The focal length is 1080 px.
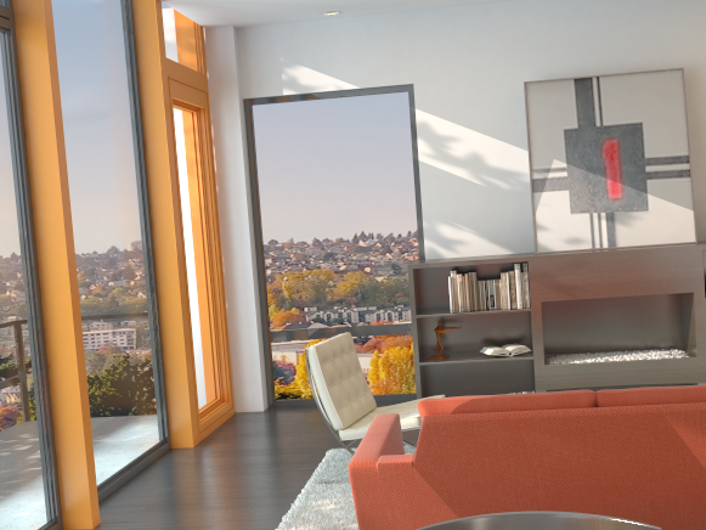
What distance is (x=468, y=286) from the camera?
8093mm

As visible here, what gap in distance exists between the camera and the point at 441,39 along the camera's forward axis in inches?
341

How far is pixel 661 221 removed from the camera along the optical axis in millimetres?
8190

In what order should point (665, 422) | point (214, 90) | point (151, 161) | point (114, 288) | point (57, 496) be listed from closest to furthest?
point (665, 422), point (57, 496), point (114, 288), point (151, 161), point (214, 90)

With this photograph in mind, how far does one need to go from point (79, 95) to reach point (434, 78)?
10.5 ft

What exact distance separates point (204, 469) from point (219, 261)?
226 centimetres

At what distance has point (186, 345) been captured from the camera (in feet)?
25.0

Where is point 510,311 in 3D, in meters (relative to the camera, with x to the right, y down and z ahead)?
(1.18, 0.35, 8.03)

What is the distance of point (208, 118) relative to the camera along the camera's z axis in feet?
28.5

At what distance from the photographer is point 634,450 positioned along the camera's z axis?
387cm

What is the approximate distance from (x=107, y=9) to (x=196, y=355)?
2650 mm

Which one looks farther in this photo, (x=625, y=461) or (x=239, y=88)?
(x=239, y=88)

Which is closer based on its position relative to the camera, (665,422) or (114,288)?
(665,422)

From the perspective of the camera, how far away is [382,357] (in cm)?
894

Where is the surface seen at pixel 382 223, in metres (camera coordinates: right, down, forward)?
(0.24, -0.34, 8.88)

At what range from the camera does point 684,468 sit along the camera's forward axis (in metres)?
3.87

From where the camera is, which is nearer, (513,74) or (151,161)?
(151,161)

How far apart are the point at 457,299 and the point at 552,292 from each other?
705 millimetres

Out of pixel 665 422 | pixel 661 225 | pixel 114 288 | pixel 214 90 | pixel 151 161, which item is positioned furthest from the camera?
pixel 214 90

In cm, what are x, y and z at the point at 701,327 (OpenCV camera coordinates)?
(254, 46, 786)

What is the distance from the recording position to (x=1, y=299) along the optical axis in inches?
207

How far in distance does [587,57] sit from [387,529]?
5.45 metres

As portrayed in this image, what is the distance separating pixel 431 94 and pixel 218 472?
361cm
